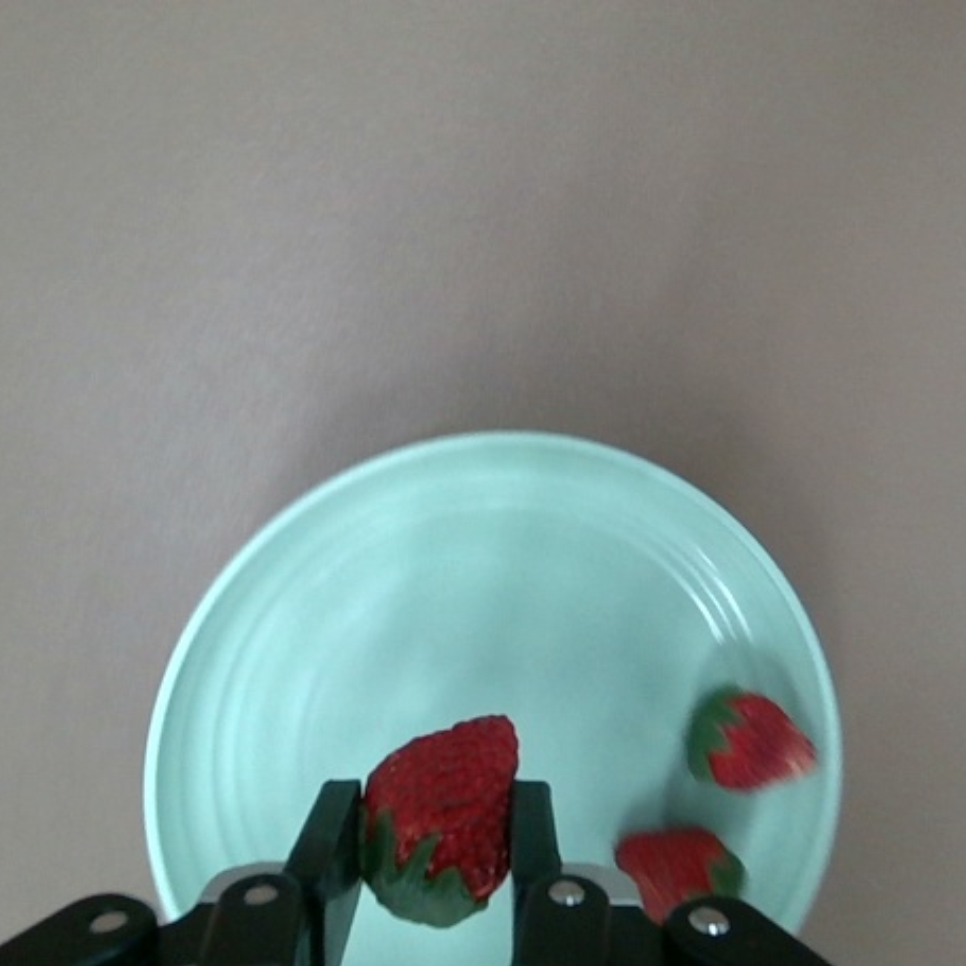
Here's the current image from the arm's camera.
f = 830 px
Give me the width of the strawberry at (438,797), please. Measure in millimetres. Roughly is fine.
26 millimeters

Which sits further from the lens, the pale mint-green plate at (550,582) or the strawberry at (438,797)?
The pale mint-green plate

Let me check the distance from the pale mint-green plate at (550,582) to the strawberry at (438,797). Measure in millimetres. Roughly is fine.
112 millimeters

